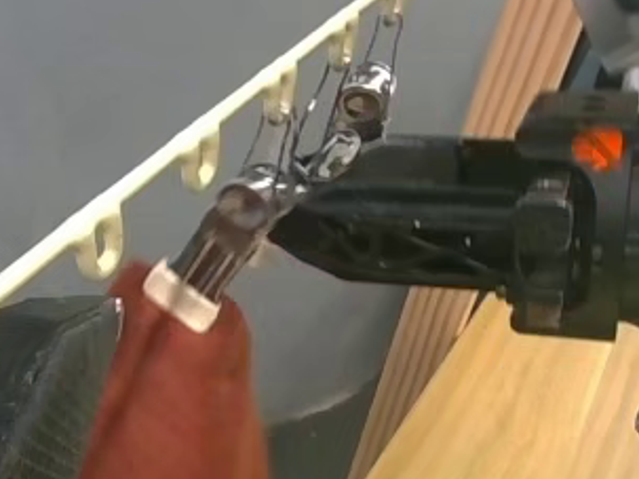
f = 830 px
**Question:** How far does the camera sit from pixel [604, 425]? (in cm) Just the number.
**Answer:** 51

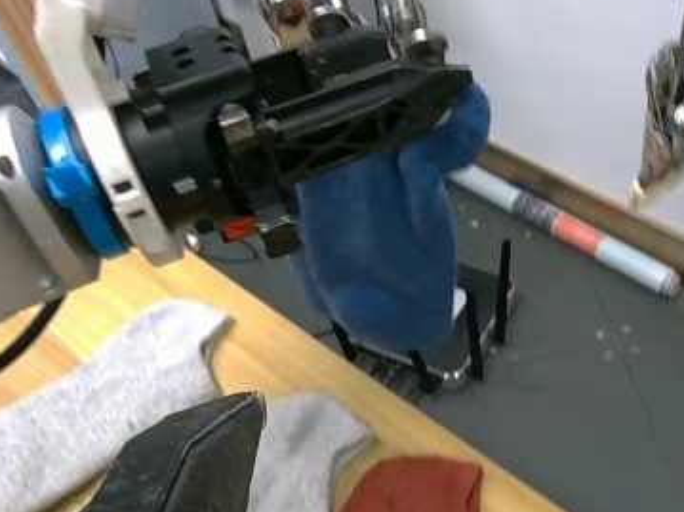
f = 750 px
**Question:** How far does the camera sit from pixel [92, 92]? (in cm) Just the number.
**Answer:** 23

